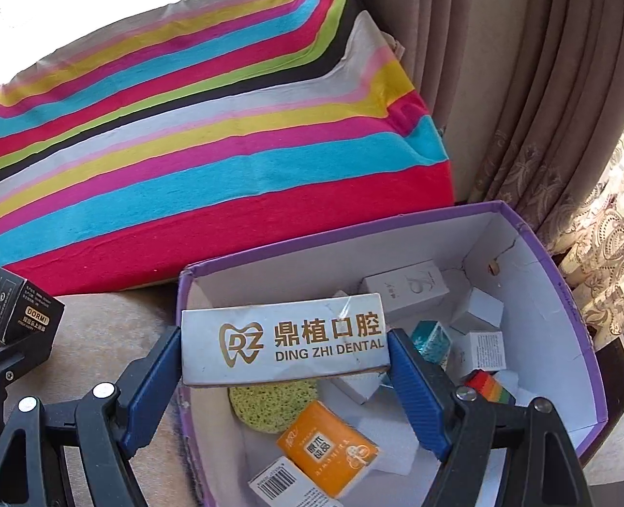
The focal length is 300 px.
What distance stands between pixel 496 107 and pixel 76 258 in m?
0.98

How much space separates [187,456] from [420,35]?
0.63 meters

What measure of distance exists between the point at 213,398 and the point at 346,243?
0.16 m

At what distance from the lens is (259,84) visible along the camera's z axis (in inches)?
15.67

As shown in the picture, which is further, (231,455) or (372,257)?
(372,257)

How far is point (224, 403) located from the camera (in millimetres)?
224

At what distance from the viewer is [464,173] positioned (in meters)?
0.87

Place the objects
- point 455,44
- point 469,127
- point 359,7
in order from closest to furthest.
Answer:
point 359,7 < point 455,44 < point 469,127

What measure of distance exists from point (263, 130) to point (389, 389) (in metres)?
0.30

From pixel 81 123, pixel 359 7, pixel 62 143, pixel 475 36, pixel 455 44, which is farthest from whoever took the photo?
pixel 475 36

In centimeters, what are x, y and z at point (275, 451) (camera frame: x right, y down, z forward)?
(-2.8, 17.3, 21.8)

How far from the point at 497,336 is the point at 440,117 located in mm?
526

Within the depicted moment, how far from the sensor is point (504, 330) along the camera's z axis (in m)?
0.27

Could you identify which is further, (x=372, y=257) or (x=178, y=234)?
(x=372, y=257)

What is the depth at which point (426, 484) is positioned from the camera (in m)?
0.20

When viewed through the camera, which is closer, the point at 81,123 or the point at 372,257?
the point at 372,257

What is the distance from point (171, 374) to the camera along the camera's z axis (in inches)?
3.58

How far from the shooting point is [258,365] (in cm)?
9.9

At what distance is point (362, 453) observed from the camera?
176 mm

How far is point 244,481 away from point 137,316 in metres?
0.16

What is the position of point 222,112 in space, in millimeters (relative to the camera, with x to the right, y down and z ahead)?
(-116, -187, 352)

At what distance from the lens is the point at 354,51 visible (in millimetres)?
341

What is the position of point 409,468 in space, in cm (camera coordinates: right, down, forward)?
(8.7, 17.8, 19.3)
